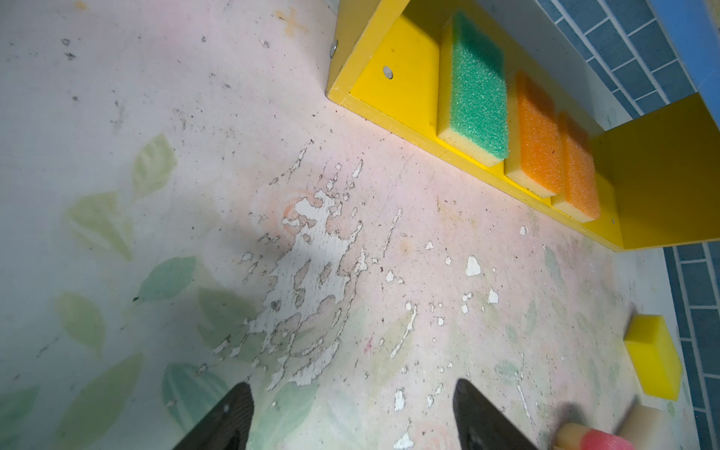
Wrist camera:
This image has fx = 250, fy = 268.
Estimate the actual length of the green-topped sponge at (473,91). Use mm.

117

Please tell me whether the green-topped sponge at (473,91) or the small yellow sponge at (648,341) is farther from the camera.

small yellow sponge

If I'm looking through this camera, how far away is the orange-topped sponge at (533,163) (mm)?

251

